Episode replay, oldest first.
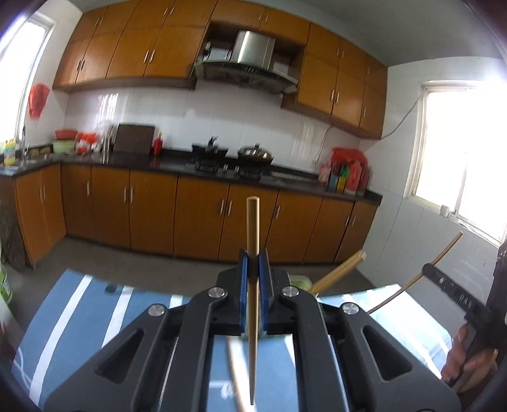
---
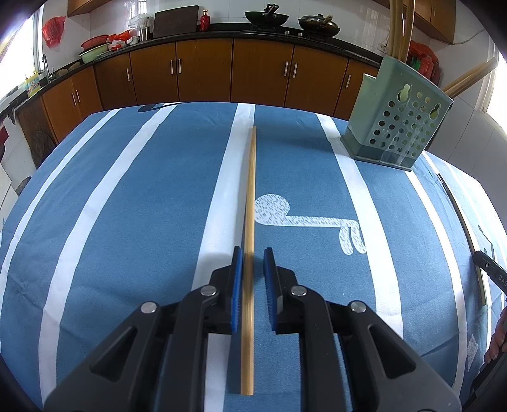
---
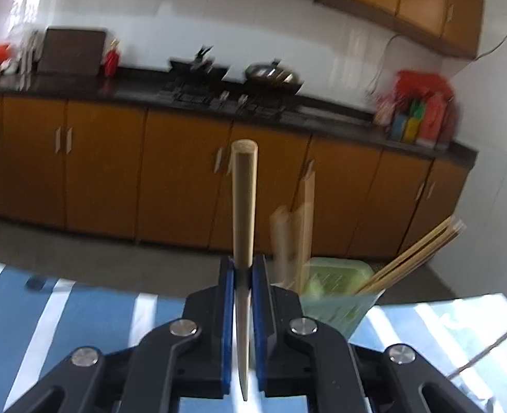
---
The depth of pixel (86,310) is 0.38 m.
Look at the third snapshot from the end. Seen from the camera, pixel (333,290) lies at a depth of 1.49 m.
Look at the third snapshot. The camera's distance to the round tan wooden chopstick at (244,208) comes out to 0.10 m.
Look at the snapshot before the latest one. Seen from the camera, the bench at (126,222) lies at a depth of 0.13 m.
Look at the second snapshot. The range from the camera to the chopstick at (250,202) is 0.15 m.
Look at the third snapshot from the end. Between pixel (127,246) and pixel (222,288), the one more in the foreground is pixel (222,288).
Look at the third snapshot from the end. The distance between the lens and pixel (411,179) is 1.38 m.
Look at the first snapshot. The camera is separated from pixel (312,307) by 0.07 m.
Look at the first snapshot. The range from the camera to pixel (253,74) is 1.27 m.
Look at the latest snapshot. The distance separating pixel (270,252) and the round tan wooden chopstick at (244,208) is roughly 1.60 m.
